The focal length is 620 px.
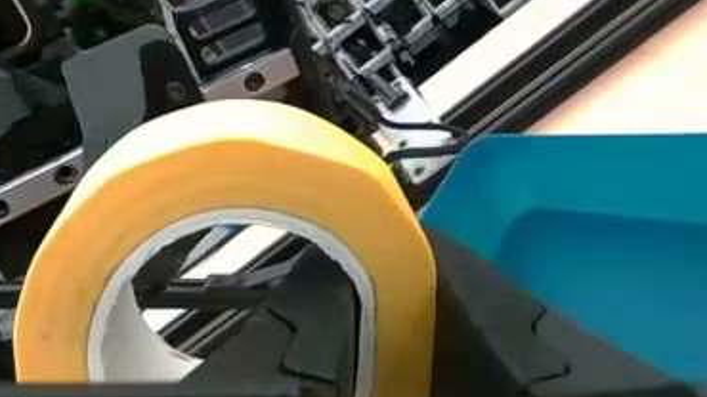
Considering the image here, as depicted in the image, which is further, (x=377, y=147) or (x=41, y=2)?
(x=377, y=147)

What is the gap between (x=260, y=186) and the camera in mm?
80

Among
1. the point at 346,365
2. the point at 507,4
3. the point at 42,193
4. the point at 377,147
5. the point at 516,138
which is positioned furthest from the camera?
the point at 507,4

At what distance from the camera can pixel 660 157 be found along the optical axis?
35.6 cm

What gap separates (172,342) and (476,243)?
303 mm

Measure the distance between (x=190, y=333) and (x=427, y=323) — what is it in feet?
1.69

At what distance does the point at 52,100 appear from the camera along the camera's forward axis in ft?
0.54

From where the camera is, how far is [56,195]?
164mm

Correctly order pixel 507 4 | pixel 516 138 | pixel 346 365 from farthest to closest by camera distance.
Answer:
pixel 507 4
pixel 516 138
pixel 346 365

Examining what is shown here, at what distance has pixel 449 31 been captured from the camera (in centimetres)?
208.3

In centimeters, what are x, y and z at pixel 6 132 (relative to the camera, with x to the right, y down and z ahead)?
(-9.4, -1.8, 16.2)

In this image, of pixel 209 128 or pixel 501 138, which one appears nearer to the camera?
pixel 209 128

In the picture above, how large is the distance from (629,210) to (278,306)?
0.37 m

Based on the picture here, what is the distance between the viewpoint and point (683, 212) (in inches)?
14.75

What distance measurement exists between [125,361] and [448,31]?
2.10 meters

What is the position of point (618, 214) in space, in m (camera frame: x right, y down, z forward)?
(0.170, 0.010, 0.409)

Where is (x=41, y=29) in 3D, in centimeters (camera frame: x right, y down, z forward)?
(-8.8, -4.8, 16.7)

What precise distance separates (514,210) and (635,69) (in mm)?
157

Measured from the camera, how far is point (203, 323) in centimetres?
56.6

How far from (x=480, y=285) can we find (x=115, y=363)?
0.06m

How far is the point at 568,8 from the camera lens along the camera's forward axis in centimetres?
59.2

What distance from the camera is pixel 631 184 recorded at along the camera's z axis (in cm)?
38.5

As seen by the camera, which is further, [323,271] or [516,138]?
[516,138]
